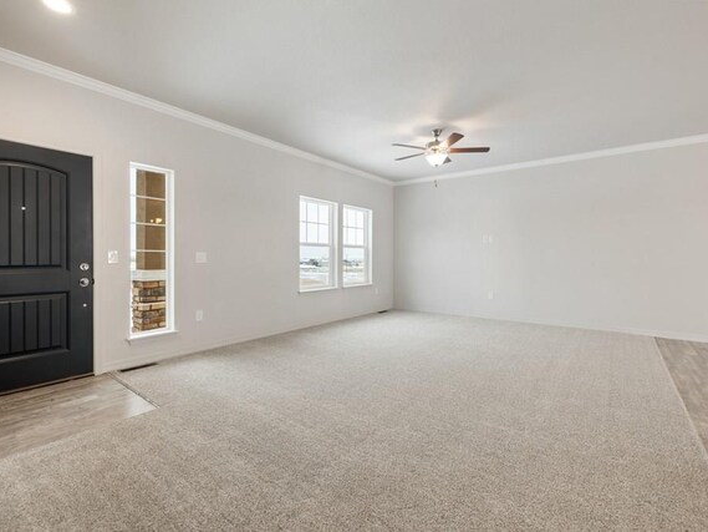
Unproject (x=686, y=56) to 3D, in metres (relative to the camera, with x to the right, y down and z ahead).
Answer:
(2.79, -1.75, 2.85)

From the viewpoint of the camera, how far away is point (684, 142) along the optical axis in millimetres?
4831

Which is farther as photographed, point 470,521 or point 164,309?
point 164,309

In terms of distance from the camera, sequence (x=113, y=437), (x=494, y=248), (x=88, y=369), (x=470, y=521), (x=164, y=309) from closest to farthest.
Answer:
1. (x=470, y=521)
2. (x=113, y=437)
3. (x=88, y=369)
4. (x=164, y=309)
5. (x=494, y=248)

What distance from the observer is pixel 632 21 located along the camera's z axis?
246 centimetres

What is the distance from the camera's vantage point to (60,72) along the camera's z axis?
3388mm

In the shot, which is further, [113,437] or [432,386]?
[432,386]

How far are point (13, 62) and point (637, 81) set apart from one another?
18.4ft

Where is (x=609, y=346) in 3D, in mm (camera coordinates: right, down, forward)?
(3368, 1065, 4534)

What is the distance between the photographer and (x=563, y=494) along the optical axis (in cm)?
175

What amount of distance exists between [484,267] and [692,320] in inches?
120

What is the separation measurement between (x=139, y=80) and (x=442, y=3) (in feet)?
9.50

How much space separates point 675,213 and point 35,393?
308 inches

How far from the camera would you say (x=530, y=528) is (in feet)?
5.02

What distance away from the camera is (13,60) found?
10.3 feet

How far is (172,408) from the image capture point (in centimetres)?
286

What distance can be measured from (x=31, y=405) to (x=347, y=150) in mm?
4638

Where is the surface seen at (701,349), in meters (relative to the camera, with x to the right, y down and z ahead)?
(4.50, 1.08, 4.40)

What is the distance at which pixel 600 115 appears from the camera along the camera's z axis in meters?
4.09

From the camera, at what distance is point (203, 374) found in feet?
11.9

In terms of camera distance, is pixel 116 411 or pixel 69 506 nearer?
pixel 69 506

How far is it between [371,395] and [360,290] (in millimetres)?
4055

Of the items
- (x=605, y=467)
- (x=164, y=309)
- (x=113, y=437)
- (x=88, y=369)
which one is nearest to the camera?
(x=605, y=467)
